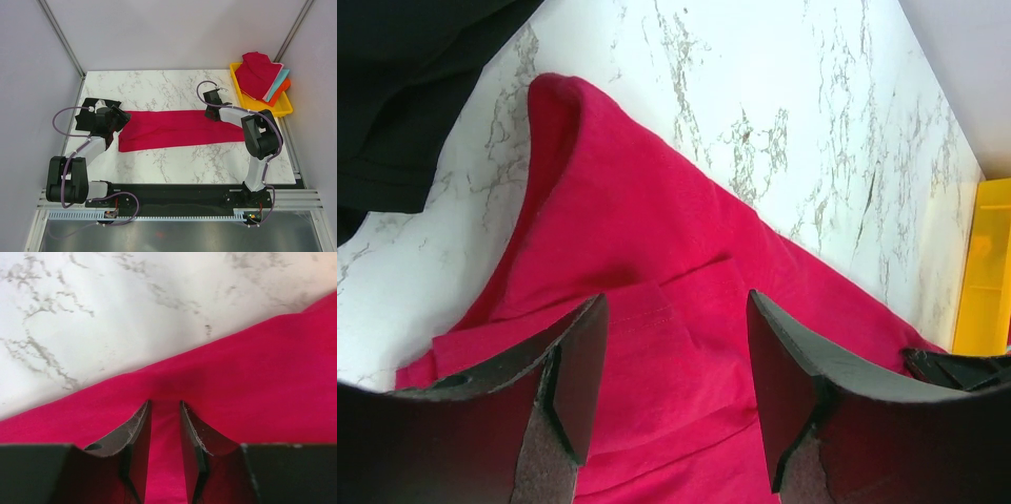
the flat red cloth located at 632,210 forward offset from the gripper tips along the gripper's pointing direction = 75 mm
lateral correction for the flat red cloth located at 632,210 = Left 23 mm
